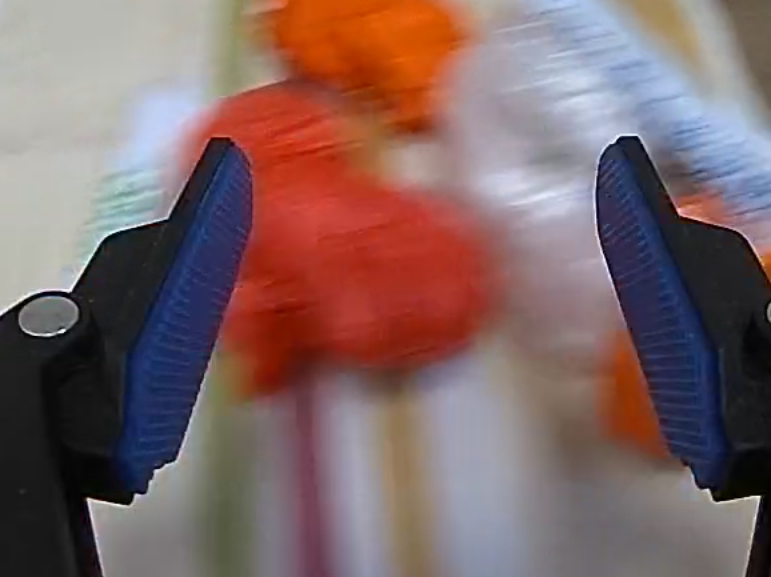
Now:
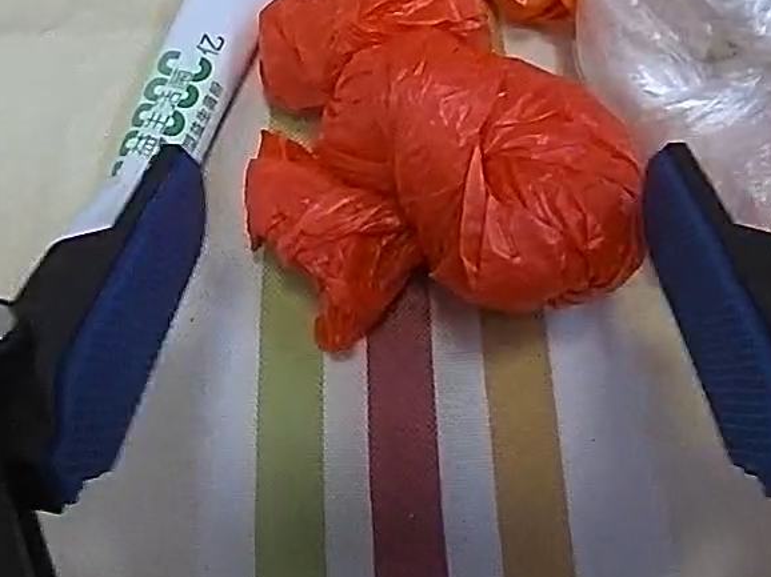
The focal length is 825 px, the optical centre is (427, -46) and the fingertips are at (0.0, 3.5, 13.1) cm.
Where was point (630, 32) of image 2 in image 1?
[487, 142]
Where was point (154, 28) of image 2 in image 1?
[104, 151]
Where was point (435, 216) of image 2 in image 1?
[320, 301]
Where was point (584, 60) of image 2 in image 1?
[451, 169]
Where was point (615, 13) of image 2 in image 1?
[473, 128]
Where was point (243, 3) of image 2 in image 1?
[174, 128]
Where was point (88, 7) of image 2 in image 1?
[51, 131]
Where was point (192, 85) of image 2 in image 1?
[137, 199]
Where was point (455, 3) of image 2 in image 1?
[340, 128]
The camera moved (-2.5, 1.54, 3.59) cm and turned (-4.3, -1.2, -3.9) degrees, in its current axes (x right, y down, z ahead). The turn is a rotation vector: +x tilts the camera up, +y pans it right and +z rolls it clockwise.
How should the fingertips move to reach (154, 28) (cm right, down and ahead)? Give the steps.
Match in image 1: (104, 151)
Lens distortion: too large to triangulate
Depth by eye ≈ 19.3 cm
Right of the camera ≈ -6.7 cm
Down from the camera ≈ 1.8 cm
Offset = (right, down, depth) − fingertips = (-6.7, 1.8, 19.3) − (0.0, 3.5, 13.1) = (-6.7, -1.7, 6.2) cm
If I closed now, would that point be between the fingertips? no
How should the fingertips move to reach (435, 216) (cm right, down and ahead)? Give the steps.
Match in image 1: (320, 301)
Lens distortion: too large to triangulate
Depth by eye ≈ 12.1 cm
Right of the camera ≈ 0.1 cm
Down from the camera ≈ 4.0 cm
Offset = (right, down, depth) − fingertips = (0.1, 4.0, 12.1) − (0.0, 3.5, 13.1) = (0.1, 0.5, -1.0) cm
If I closed now, would that point be between the fingertips? yes
